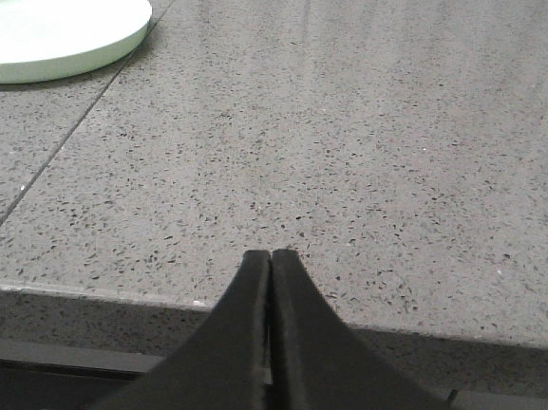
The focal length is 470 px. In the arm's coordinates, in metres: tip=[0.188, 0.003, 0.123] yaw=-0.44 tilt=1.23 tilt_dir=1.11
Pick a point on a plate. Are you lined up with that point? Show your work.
Plate: pixel (46, 27)
Where the gripper would land if lowered straight down: (259, 386)
Offset right in the image ≈ -0.182 m
Offset up in the image ≈ 0.304 m
Image right, in the arm's axes = (cos(yaw), sin(yaw)) = (cos(-0.44), sin(-0.44)) = (0.905, -0.426)
Image up, in the arm's axes = (-sin(yaw), cos(yaw)) = (0.426, 0.905)
Move = offset right × image right + offset up × image up = -0.182 × (0.905, -0.426) + 0.304 × (0.426, 0.905) = (-0.035, 0.353) m
New position = tip + move = (0.188, 0.003) + (-0.035, 0.353) = (0.153, 0.356) m
Length of the move = √((-0.035)² + 0.353²) = 0.355 m
Lined up (within 0.02 m)? 0.355 ≥ 0.02, so no
